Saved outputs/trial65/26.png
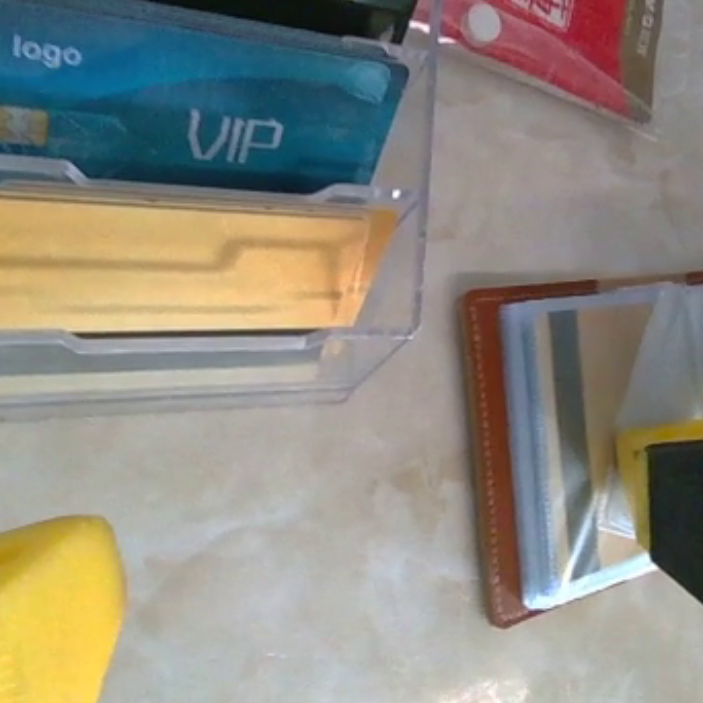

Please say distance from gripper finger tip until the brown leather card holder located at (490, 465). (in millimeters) 154 millimetres.
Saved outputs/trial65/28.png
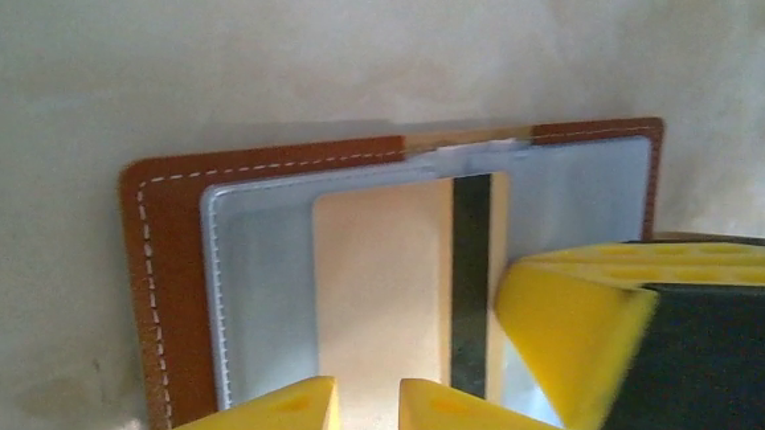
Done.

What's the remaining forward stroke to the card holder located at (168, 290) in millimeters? 6 millimetres.
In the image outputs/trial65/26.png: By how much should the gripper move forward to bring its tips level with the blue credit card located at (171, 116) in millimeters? 98 millimetres.
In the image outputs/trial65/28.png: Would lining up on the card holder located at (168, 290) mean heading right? No.
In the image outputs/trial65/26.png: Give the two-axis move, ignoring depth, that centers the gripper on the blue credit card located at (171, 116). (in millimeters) 64 millimetres left, 25 millimetres up.
